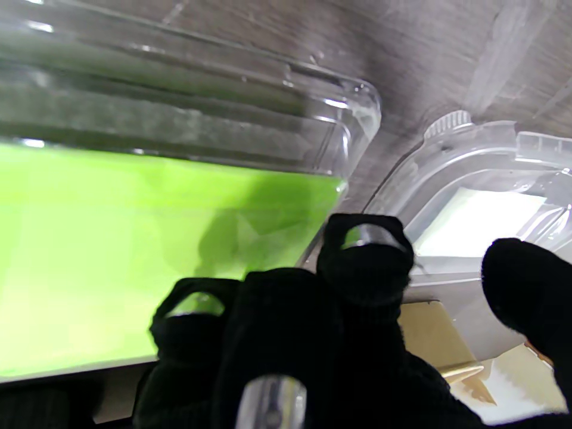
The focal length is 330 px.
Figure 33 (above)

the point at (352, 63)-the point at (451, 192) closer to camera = The point at (352, 63).
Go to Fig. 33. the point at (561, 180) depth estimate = 5.9 inches.
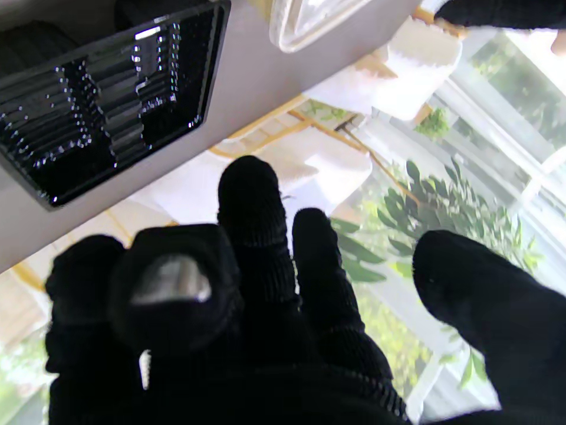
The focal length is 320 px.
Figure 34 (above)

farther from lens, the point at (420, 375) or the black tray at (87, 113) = The point at (420, 375).
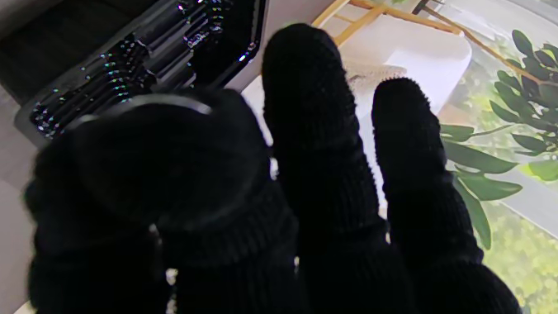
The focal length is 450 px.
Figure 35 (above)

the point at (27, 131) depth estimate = 7.6 inches.
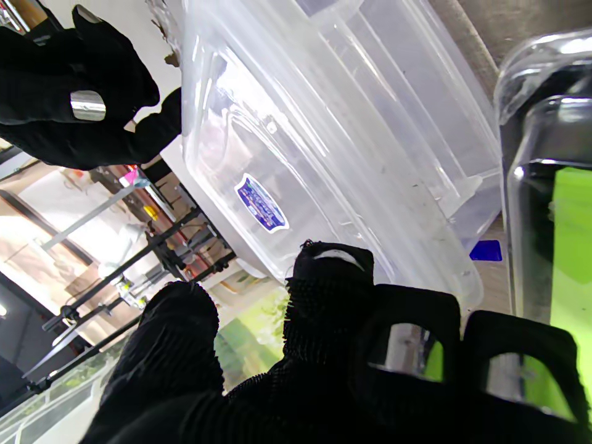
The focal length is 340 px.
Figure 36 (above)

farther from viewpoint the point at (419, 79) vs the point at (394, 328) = The point at (419, 79).
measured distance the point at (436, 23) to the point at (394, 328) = 4.4 inches.
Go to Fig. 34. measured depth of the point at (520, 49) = 28.1 inches.
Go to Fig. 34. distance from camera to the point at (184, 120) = 11.1 inches.
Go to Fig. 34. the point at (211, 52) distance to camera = 8.8 inches.
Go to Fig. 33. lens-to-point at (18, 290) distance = 3.8 inches.
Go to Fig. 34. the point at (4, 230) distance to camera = 10.7 inches.
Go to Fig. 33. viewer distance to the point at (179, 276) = 4.2 inches.
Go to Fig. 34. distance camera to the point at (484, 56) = 30.4 inches.
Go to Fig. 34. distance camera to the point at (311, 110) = 21.8 inches.
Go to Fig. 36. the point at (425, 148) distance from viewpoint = 6.3 inches.
